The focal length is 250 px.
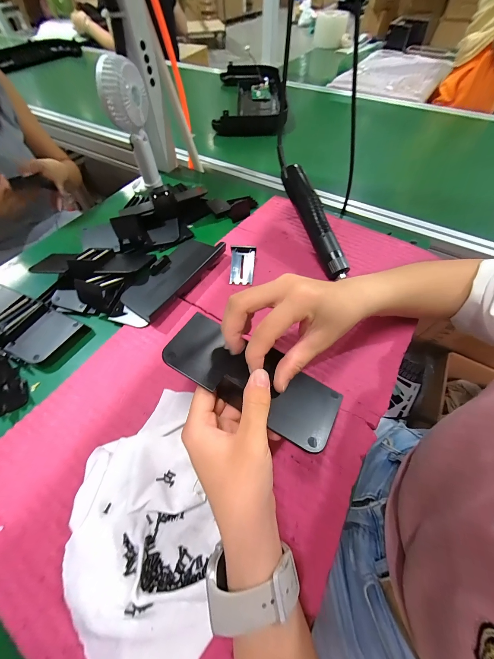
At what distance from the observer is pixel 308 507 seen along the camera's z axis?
228mm

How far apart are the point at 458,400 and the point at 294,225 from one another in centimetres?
90.2

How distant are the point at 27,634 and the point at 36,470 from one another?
4.53 inches

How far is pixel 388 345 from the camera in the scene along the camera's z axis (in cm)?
32.0

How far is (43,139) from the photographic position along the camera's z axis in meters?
0.631

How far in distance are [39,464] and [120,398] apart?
0.297 ft

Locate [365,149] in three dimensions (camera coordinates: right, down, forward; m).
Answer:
(0.432, -0.659, 0.925)

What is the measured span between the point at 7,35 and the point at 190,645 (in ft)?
8.280

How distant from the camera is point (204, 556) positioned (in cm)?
21.0

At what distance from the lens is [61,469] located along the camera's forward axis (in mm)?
246

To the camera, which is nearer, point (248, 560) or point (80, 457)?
point (248, 560)

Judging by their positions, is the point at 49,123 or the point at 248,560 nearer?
the point at 248,560

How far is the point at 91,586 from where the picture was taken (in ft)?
0.640

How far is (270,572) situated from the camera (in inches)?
6.27

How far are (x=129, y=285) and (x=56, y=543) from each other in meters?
0.284

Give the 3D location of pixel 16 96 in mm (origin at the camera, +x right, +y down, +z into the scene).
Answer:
(-511, -518, 562)

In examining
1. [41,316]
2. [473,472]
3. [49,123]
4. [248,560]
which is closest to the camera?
[248,560]

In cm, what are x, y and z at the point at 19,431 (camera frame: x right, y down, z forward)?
(-23.9, 10.7, 26.6)

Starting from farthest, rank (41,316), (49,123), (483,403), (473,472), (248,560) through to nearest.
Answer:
(49,123), (41,316), (483,403), (473,472), (248,560)

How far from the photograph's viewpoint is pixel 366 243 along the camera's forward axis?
420 mm

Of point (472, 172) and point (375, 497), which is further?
point (472, 172)

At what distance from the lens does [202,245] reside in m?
0.414

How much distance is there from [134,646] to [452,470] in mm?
280
